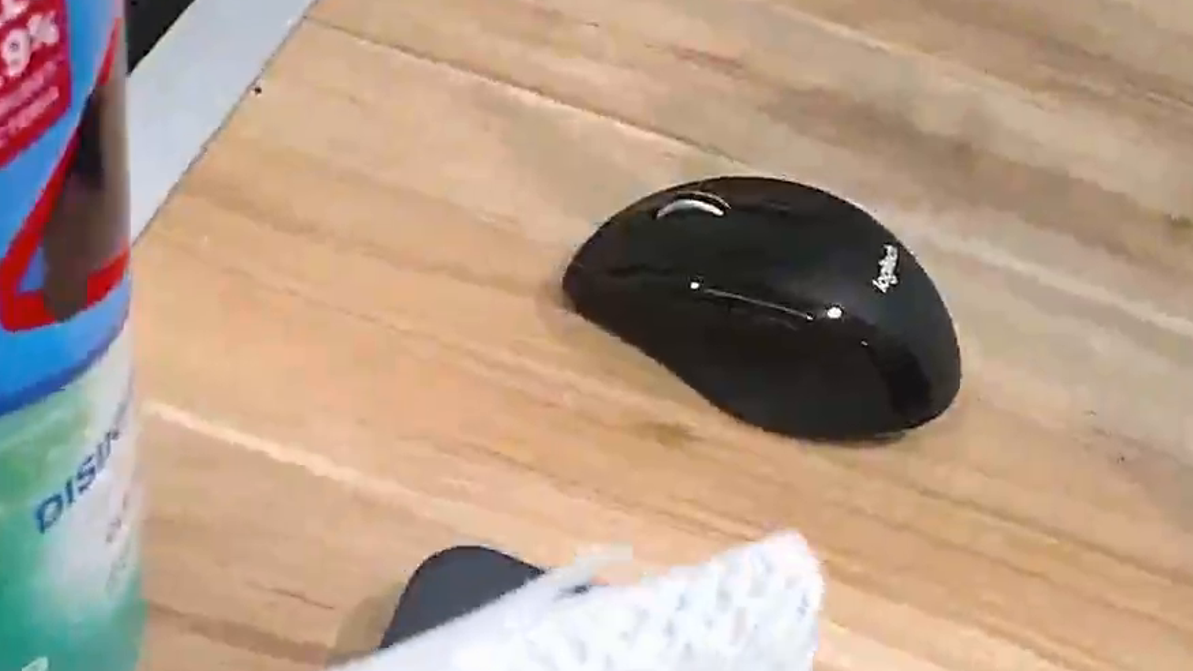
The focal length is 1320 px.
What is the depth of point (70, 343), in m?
0.172
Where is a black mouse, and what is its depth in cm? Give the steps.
Location: (784, 299)
Edge pixels: (634, 202), (942, 411)
Span in pixels = sqrt((942 - 634)**2 + (411 - 202)**2) = 372 px
Actual span ~ 9.8 cm
Depth = focal length * actual span / span in pixels = 1320 * 9.8 / 372 = 34.8 cm
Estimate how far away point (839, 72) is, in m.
0.455
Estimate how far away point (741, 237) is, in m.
0.338
